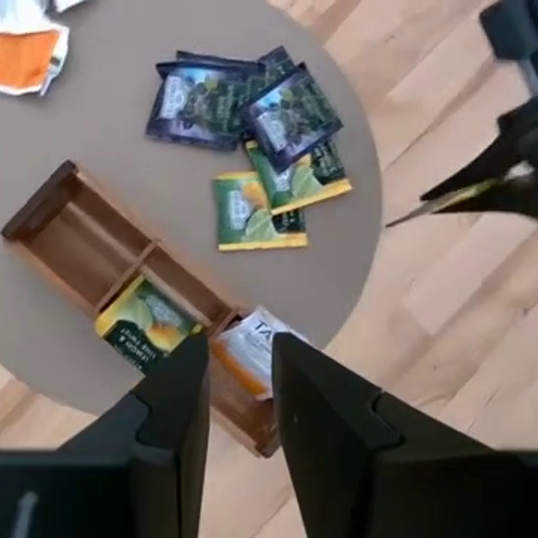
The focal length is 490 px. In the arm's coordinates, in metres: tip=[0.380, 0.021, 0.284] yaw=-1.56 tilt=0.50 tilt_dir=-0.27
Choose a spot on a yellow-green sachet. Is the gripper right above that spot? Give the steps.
Yellow-green sachet: at (142, 320)
Spot straight below the gripper: (159, 343)
Error right in the image ≈ -0.016 m
Error up in the image ≈ 0.017 m
Image right, in the arm's axes = (cos(yaw), sin(yaw)) = (cos(-1.56), sin(-1.56)) = (0.011, -1.000)
Image up, in the arm's axes = (-sin(yaw), cos(yaw)) = (1.000, 0.011)
Move = error right · image right + error up · image up = -0.016 · (0.011, -1.000) + 0.017 · (1.000, 0.011) = (0.017, 0.016) m
Goal = tip + move = (0.380, 0.021) + (0.017, 0.016) = (0.397, 0.037) m
Length of the move = √(0.017² + 0.016²) = 0.023 m
Lined up (within 0.02 m)? 0.023 ≥ 0.02, so no
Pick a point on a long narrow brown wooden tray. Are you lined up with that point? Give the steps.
Long narrow brown wooden tray: at (76, 241)
Spot straight below the gripper: (159, 343)
Error right in the image ≈ -0.066 m
Error up in the image ≈ 0.081 m
Image right, in the arm's axes = (cos(yaw), sin(yaw)) = (cos(-1.56), sin(-1.56)) = (0.011, -1.000)
Image up, in the arm's axes = (-sin(yaw), cos(yaw)) = (1.000, 0.011)
Move = error right · image right + error up · image up = -0.066 · (0.011, -1.000) + 0.081 · (1.000, 0.011) = (0.080, 0.067) m
Goal = tip + move = (0.380, 0.021) + (0.080, 0.067) = (0.460, 0.088) m
Length of the move = √(0.080² + 0.067²) = 0.104 m
Lined up (within 0.02 m)? 0.104 ≥ 0.02, so no
